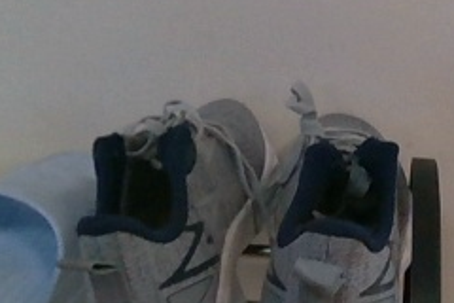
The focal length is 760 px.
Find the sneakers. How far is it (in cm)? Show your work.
Pixel: (169, 264)
Endpoints: (80, 249), (236, 268)
Span in the image = √((236 - 80)² + (268 - 249)²) = 157 px
Actual span ≈ 8.9 cm
Depth = focal length · actual span / span in the image = 760 · 8.9 / 157 = 43.1 cm
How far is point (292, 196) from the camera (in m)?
0.440
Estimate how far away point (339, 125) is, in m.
0.516
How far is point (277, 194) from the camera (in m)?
0.479
